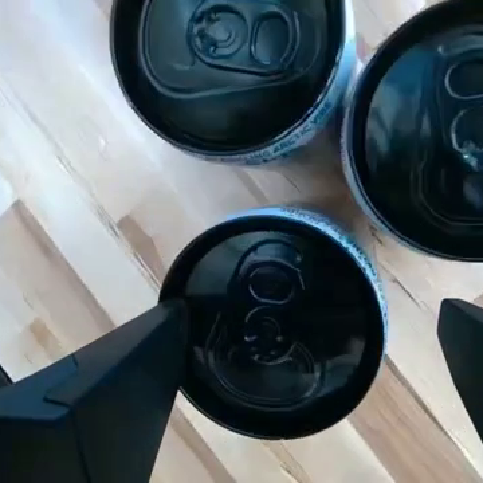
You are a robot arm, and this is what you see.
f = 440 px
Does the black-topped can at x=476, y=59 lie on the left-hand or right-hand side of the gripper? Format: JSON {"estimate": "right"}
